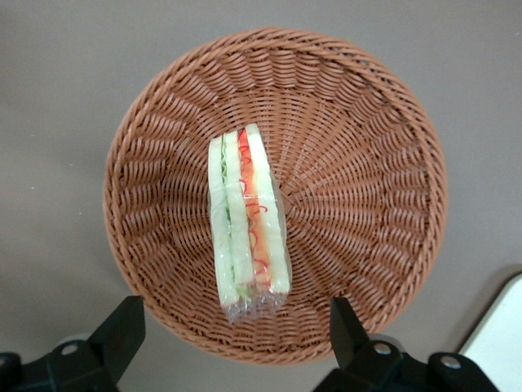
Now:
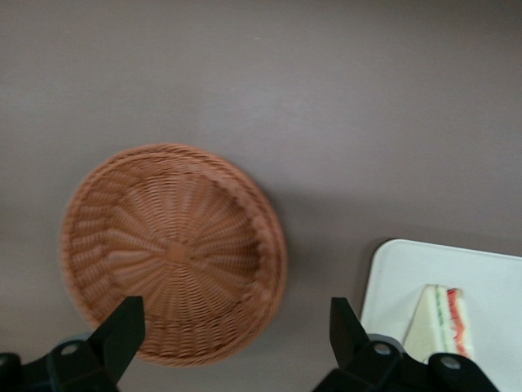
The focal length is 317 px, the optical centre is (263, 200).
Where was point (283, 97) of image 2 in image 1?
[487, 44]
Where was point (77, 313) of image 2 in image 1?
[88, 243]
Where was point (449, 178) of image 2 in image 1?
out of view
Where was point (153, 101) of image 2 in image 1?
out of view
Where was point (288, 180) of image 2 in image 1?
[446, 157]
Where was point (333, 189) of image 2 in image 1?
[495, 188]
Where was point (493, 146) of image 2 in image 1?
out of view
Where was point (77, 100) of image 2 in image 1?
out of view
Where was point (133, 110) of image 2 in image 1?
out of view
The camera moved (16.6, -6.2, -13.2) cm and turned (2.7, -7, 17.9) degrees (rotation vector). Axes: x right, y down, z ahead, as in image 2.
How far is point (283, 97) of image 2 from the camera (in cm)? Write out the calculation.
Match in image 1: (487, 44)
Lens distortion: small
Corrected for the turn = (487, 44) rotated by (-2.7, 7, -17.9) degrees = (480, -21)
Parallax in x = 480 - 283 = 197 px
Pixels from centre = 480 - 263 = 217 px
Depth = (focal length * move right - pixels from centre * move ahead) / parallax = (317 * 16.6 - 217 * (-13.2)) / 197 = (5262.2 - (-2864.4)) / 197 = 8126.6 / 197 = 41.3 cm
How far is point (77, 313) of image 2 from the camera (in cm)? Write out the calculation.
Match in image 1: (88, 243)
Lens distortion: small
Corrected for the turn = (88, 243) rotated by (-2.7, 7, -17.9) degrees = (156, 299)
Parallax in x = 156 - 77 = 79 px
Pixels from centre = 156 - 263 = -107 px
Depth = (focal length * move right - pixels from centre * move ahead) / parallax = (317 * 16.6 - (-107) * (-13.2)) / 79 = (5262.2 - 1412.4) / 79 = 3849.8 / 79 = 48.7 cm
